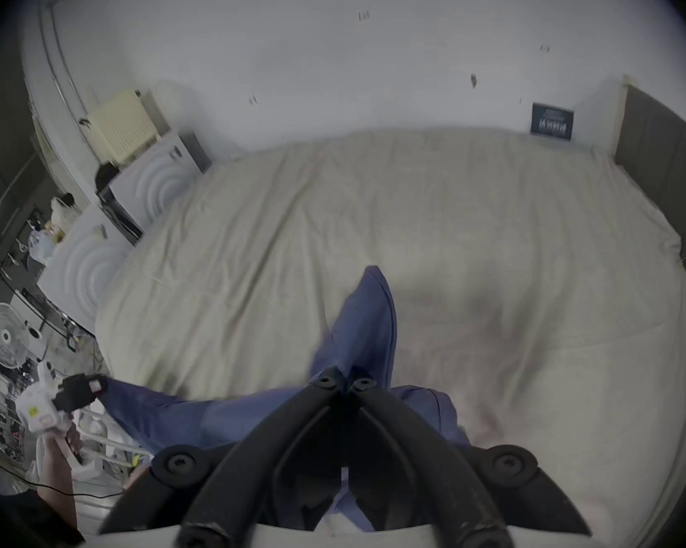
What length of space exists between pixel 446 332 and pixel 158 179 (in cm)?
155.2

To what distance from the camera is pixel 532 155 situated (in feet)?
1.55

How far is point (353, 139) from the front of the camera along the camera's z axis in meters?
0.78

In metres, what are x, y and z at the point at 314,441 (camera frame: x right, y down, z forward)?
(-0.010, 0.058, 0.068)

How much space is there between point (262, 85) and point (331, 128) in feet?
1.33

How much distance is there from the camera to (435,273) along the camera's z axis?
0.36 m

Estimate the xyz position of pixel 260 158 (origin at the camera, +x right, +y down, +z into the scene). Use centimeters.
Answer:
(-37.7, -52.2, 94.5)

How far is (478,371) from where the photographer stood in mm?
256

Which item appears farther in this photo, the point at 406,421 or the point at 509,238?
the point at 509,238

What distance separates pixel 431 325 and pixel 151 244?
1086 millimetres

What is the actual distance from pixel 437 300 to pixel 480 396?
0.15 m

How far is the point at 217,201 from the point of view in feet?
2.56

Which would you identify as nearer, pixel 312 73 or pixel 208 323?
pixel 208 323

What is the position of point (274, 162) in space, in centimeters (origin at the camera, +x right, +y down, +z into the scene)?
(-27.9, -45.0, 85.4)

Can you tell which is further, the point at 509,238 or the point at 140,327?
the point at 140,327

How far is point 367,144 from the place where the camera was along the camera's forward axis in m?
0.72

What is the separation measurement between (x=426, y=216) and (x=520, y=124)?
66.4 centimetres

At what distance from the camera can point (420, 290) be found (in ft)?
1.15

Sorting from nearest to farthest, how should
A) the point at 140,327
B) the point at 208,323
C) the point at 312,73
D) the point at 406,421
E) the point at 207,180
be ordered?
the point at 406,421 < the point at 208,323 < the point at 140,327 < the point at 312,73 < the point at 207,180

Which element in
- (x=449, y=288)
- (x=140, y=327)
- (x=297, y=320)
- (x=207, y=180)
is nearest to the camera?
(x=449, y=288)

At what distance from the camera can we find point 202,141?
122.9 cm

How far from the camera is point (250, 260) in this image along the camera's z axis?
0.50m

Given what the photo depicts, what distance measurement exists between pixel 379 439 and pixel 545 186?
62.1 centimetres
